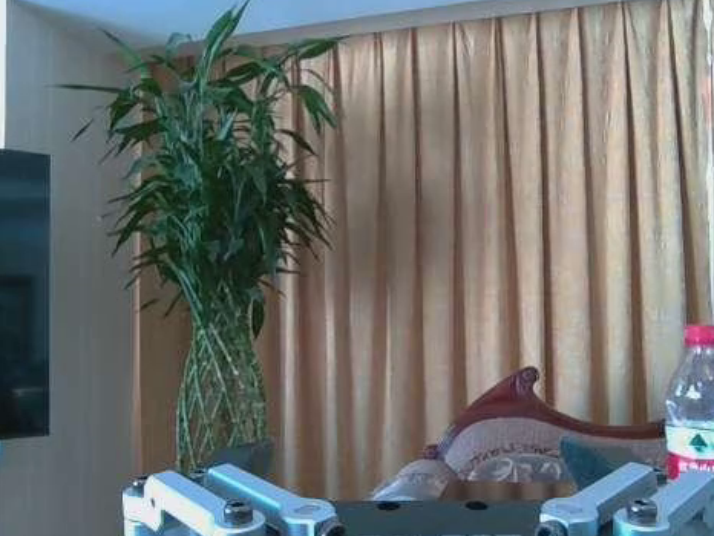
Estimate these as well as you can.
> Measure how far point (x=278, y=190) and point (x=187, y=447) are from each other.
A) 4.59m
B) 0.89m
C) 2.65m
D) 1.53m
B
> Is point (x=431, y=43) nearer the camera than point (x=278, y=190) is?
A) Yes
B) No
B
> I need to know if point (x=391, y=227) is closer than 6m to the camera.
A) No
B) Yes
B
> What's the depth to point (x=187, y=447)?
A) 1.94m
B) 3.14m
A
> Estimate, in the real 3D scene, the distance from point (x=391, y=227) to point (x=573, y=296).
A) 0.81m
B) 2.47m
C) 4.32m
D) 1.41m
A
> How distant is point (x=229, y=78) from point (x=431, y=43)?
A) 0.95m
B) 0.65m
C) 2.06m
D) 1.40m
A
> What depth does the camera see point (x=431, y=233) at?
A) 2.56m
B) 1.72m
A
> Give the depth of point (x=573, y=296) relative to the camera.
A) 2.36m
B) 1.64m
C) 1.14m
A
